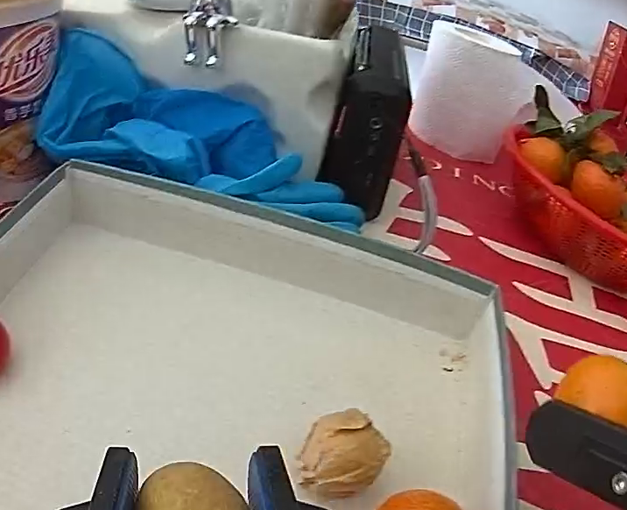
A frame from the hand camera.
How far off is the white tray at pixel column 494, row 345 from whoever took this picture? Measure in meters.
0.21 meters
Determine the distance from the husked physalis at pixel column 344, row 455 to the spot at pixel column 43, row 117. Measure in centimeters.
21 centimeters
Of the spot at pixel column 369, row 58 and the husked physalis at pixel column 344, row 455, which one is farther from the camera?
The spot at pixel column 369, row 58
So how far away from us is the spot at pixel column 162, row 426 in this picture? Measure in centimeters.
17 centimeters
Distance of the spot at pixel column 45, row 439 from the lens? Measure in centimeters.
15 centimeters
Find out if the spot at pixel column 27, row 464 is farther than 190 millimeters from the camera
No
